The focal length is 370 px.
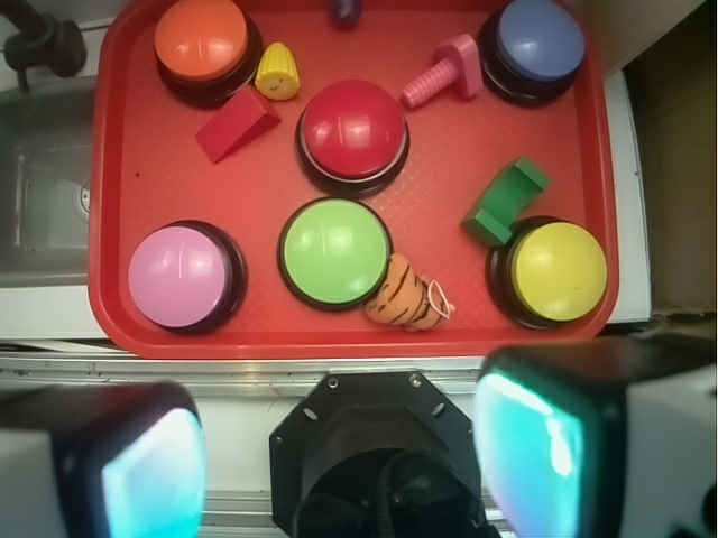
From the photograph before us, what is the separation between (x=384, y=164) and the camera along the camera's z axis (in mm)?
266

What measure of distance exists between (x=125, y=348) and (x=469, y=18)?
393mm

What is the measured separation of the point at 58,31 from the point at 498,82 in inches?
14.34

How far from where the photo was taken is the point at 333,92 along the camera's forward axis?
263mm

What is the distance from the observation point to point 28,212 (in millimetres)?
292

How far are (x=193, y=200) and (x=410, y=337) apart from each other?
202mm

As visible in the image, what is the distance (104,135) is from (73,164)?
1.63 inches

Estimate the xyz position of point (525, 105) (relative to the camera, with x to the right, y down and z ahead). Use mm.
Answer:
(154, -141, 299)

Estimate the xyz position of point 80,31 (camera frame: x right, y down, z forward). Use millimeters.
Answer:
(-227, -211, 292)

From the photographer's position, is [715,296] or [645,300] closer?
[715,296]

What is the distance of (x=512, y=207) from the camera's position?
278 mm

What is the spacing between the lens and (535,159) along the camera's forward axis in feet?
0.975

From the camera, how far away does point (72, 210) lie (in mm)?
293

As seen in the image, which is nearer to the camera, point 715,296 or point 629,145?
point 715,296

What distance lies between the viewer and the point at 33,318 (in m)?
0.288

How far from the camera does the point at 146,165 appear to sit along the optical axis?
295 millimetres

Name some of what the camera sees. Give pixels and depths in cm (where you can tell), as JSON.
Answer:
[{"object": "plush", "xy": [401, 296], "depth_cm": 25.0}, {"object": "ball", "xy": [344, 10]}]
